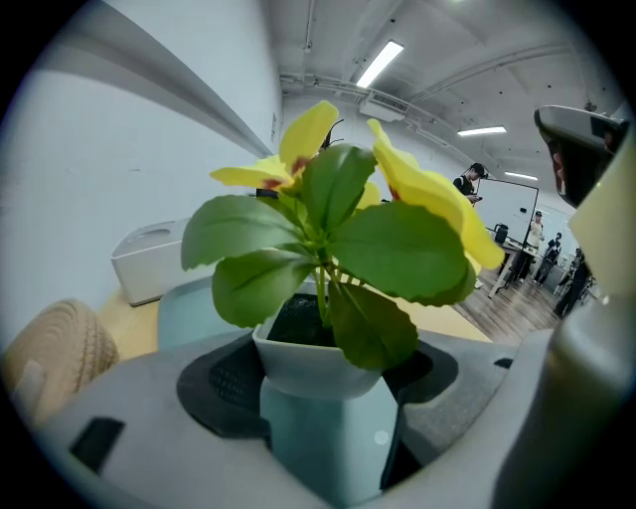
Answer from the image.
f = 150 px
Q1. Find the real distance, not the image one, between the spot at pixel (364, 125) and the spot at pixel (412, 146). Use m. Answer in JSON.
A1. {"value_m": 1.59}

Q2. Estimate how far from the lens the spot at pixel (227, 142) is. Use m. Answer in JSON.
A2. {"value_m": 1.13}

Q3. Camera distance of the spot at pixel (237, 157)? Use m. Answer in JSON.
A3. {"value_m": 1.43}

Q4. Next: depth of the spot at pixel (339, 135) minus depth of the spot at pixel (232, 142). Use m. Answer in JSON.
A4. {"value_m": 1.92}

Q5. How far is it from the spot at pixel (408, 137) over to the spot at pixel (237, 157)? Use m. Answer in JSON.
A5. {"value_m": 4.46}

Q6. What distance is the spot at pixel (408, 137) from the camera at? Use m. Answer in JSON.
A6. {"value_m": 3.24}

